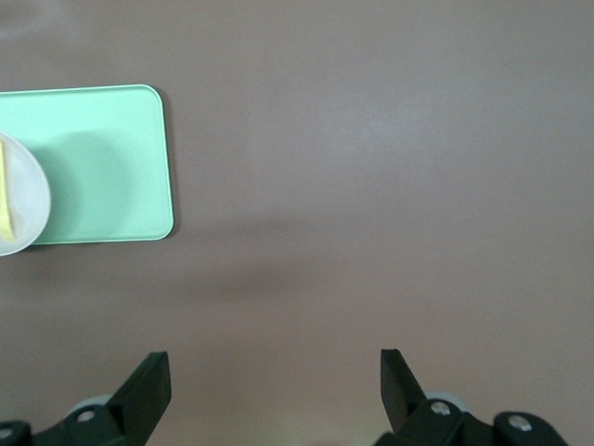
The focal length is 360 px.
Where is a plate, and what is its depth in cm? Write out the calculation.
Location: (28, 188)
Edges: (25, 148), (25, 247)
Size in the image = 247 - 148 = 99 px
True size: about 17.3 cm
Distance from the camera = focal length * true size / size in the image = 360 * 17.3 / 99 = 62.9 cm
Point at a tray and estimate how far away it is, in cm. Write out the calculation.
Location: (97, 143)
Edges: (81, 88), (90, 241)
Size in the image = sqrt((90 - 81)^2 + (241 - 88)^2) = 153 px
True size: about 26.8 cm
Distance from the camera = focal length * true size / size in the image = 360 * 26.8 / 153 = 63.1 cm
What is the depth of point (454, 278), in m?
0.634
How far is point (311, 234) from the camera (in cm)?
63.4
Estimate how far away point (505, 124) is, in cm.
58.8
